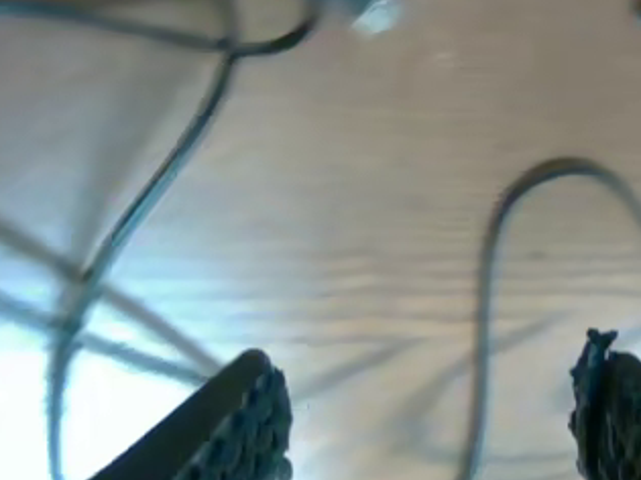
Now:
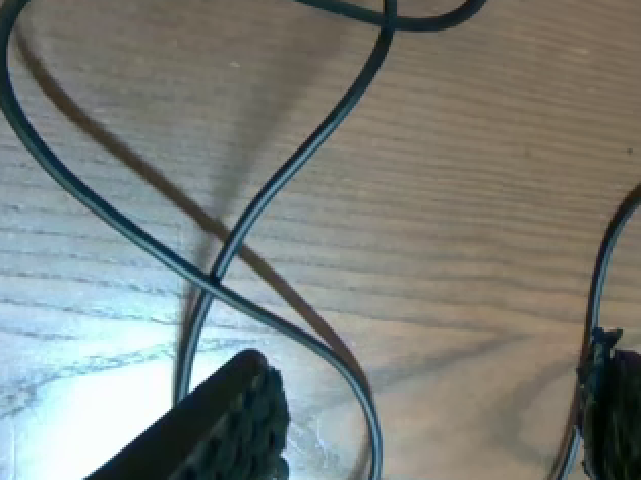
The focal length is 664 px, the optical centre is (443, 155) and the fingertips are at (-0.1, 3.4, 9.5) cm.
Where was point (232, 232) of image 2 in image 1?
[94, 275]
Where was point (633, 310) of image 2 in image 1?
[527, 301]
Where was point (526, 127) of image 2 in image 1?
[395, 135]
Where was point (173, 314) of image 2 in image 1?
[37, 368]
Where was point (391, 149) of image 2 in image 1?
[259, 172]
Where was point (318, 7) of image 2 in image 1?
[156, 39]
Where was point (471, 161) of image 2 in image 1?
[343, 175]
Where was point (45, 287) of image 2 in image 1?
out of view
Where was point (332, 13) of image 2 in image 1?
[171, 44]
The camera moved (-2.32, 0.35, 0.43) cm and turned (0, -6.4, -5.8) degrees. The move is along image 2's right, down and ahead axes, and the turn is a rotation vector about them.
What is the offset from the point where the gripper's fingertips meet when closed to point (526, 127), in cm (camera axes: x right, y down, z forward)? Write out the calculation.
In image 1: (395, 135)
Lens distortion: small
With the camera's turn undone = (395, 135) rotated by (0, 6.4, 5.8) degrees = (471, 134)
Shift in x = 471 − 526 = -55 px
Pixels from centre = 471 − 443 = 28 px
Depth = (focal length × move right − pixels from centre × move ahead) ÷ shift = (664 × (-2.32) − 28 × 0.43) ÷ (-55) = (-1540.48 − 12.04) ÷ (-55) = -1552.52 ÷ (-55) = 28.2 cm
Right of the camera = (x − centre x) × depth ÷ focal length = (526 − 443) × 28.2 ÷ 664 = 3.5 cm
Down from the camera = (y − centre y) × depth ÷ focal length = (127 − 155) × 28.2 ÷ 664 = -1.2 cm
From the fingertips = (right, down, depth) − fingertips = (3.5, -1.2, 28.2) − (-0.1, 3.4, 9.5) = (3.6, -4.6, 18.7) cm
Between the fingers? no
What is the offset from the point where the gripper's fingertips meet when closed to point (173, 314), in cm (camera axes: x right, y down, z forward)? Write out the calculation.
In image 1: (37, 368)
Lens distortion: too large to triangulate
Estimated depth ≈ 23.1 cm
Right of the camera = (x − centre x) × depth ÷ focal length = (173 − 443) × 23.1 ÷ 664 = -9.4 cm
Down from the camera = (y − centre y) × depth ÷ focal length = (314 − 155) × 23.1 ÷ 664 = 5.5 cm
From the fingertips = (right, down, depth) − fingertips = (-9.4, 5.5, 23.1) − (-0.1, 3.4, 9.5) = (-9.3, 2.1, 13.6) cm
Between the fingers? no
